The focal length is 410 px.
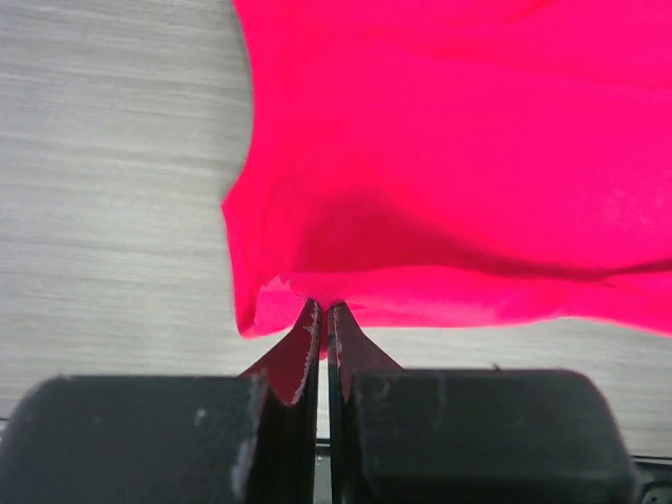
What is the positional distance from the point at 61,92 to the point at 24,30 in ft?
0.119

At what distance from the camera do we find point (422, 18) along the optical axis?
239 millimetres

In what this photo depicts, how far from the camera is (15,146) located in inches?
10.37

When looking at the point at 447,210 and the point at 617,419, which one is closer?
the point at 447,210

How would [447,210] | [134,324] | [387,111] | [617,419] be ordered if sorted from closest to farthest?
1. [387,111]
2. [447,210]
3. [134,324]
4. [617,419]

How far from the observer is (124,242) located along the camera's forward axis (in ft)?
0.953

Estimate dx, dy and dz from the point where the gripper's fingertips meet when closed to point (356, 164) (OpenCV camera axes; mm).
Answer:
(16, -78, 125)

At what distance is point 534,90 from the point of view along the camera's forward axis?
25.9cm

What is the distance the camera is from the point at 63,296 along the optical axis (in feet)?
0.992

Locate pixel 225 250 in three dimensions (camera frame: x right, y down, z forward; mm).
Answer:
(-81, -3, 297)

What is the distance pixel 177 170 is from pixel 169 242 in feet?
0.170

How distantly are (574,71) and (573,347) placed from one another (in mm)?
219

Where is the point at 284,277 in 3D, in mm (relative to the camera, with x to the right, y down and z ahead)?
(-38, 17, 297)

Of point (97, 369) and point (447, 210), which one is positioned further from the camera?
point (97, 369)

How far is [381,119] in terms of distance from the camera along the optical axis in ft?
0.860

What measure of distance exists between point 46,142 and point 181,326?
154 mm

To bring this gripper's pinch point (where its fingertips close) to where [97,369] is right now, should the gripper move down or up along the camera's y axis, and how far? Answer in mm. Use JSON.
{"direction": "down", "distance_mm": 73}

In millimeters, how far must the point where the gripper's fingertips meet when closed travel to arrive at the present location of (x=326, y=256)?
146

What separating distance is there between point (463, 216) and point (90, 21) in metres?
0.264

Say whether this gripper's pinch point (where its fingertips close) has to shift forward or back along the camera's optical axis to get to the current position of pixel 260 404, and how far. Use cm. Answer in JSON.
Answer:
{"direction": "back", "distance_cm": 11.6}

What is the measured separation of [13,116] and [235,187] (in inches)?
5.65

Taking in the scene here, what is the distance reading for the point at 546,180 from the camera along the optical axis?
28.2cm

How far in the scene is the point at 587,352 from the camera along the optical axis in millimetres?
350

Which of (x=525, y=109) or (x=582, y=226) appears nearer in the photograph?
(x=525, y=109)

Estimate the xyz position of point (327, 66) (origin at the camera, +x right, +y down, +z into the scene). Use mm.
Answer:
(-6, -114, 249)

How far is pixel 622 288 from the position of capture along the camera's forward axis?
31.4 cm

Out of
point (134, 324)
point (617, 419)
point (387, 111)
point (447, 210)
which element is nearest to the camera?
point (387, 111)
